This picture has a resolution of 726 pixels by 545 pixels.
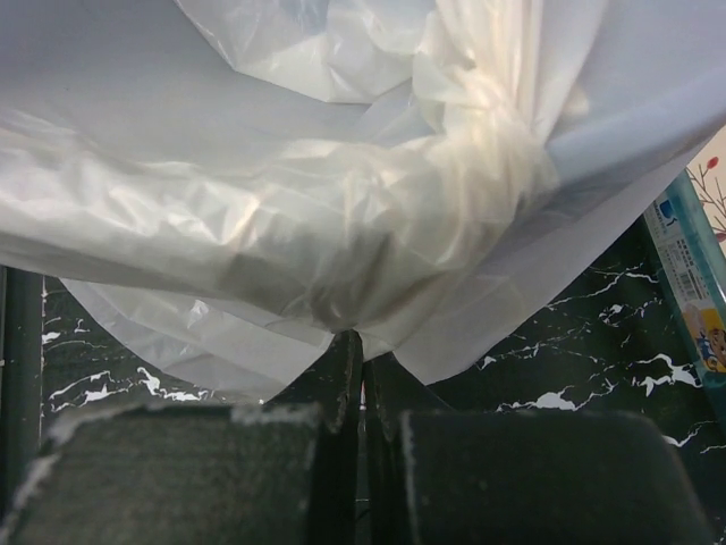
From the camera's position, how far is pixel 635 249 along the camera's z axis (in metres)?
0.34

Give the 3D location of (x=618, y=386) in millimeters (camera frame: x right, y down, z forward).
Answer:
(179, 78, 313)

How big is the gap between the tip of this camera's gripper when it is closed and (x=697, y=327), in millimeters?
260

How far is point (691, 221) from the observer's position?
0.837 ft

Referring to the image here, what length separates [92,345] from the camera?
31.8 cm

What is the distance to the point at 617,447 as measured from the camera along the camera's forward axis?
3.3 cm

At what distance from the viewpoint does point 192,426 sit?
34 mm

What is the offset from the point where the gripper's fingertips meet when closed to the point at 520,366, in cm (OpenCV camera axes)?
(11.1, 4.4, 16.7)

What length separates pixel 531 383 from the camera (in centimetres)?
31.3

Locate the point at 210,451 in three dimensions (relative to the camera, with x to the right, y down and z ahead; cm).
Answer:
(-1.2, 1.3, 3.2)

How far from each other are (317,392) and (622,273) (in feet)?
1.04

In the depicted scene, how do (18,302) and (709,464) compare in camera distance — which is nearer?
(709,464)

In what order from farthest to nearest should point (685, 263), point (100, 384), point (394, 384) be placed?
point (100, 384)
point (685, 263)
point (394, 384)

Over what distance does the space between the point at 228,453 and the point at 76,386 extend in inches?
13.64

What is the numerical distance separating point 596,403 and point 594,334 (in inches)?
1.93

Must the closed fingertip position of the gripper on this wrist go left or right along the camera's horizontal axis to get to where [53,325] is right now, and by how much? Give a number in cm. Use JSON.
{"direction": "left", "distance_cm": 22.7}

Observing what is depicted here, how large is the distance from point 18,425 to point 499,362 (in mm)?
340

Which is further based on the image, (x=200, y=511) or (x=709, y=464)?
(x=709, y=464)

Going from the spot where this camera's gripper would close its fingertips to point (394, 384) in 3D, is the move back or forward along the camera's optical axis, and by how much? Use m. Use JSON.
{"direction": "back", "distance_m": 0.056}

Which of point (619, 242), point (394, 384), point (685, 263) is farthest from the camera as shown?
point (619, 242)

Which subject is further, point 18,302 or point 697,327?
point 18,302

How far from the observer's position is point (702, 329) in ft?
0.93

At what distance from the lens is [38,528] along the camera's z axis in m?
0.03

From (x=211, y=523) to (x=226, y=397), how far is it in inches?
11.54

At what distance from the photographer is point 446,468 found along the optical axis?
0.03 metres

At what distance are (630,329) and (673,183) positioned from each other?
113mm

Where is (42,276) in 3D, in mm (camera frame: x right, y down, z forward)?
(-246, -1, 332)
